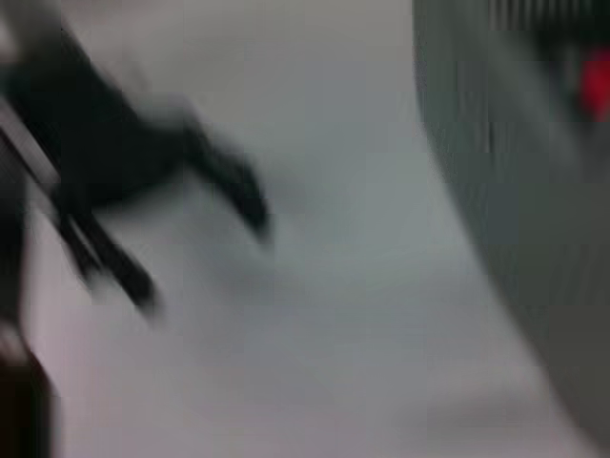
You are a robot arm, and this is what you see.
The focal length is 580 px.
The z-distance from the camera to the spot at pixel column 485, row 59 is 27.6 centimetres.
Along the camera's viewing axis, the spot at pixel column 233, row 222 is 43.1 centimetres out.
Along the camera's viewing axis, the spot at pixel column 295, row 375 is 35.5 centimetres out.
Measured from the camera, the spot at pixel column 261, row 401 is 34.9 centimetres away.
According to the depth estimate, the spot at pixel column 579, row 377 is 28.8 centimetres from the camera.
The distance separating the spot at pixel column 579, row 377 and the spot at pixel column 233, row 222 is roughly 25.1 centimetres.
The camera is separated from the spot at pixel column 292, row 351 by 36.4 centimetres.
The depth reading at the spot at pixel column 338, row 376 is 35.0 centimetres.
